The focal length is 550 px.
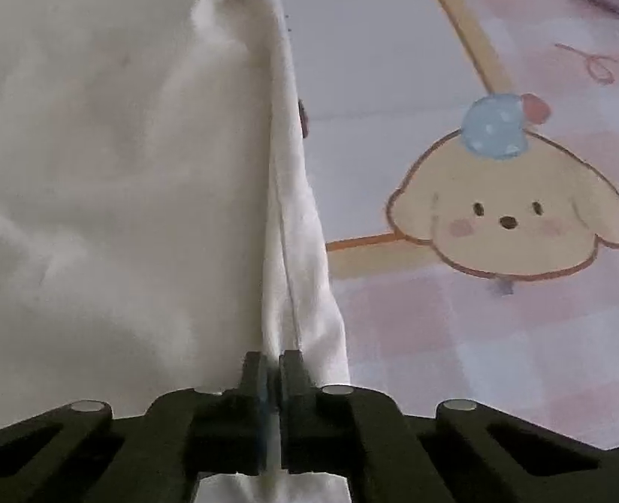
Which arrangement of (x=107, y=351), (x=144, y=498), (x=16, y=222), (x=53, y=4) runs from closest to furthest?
(x=144, y=498) → (x=107, y=351) → (x=16, y=222) → (x=53, y=4)

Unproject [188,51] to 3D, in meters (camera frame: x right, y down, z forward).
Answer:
(-0.051, -0.086, 0.227)

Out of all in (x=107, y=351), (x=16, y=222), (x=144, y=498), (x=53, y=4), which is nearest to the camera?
(x=144, y=498)

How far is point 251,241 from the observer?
0.603 feet

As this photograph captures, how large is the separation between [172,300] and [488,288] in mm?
106

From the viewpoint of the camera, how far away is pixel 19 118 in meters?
0.217

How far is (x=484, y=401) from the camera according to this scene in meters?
0.168

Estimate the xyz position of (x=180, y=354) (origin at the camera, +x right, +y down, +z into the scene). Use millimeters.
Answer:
(-37, 30, 159)

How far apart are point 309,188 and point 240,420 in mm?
114

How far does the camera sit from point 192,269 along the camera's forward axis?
0.181m

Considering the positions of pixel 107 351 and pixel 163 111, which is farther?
pixel 163 111

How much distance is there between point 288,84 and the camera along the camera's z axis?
8.27 inches

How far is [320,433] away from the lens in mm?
92

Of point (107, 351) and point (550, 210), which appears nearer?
point (107, 351)

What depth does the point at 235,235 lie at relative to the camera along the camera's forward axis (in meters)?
0.187

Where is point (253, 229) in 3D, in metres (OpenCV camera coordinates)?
(-0.019, -0.007, 0.186)

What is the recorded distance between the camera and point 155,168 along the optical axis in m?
0.202

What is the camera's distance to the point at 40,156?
0.207 meters

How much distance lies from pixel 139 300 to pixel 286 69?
0.106 metres

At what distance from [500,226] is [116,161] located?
0.479 feet

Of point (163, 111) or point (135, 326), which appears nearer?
point (135, 326)

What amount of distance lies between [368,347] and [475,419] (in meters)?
0.093

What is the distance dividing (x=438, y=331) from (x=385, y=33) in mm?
143
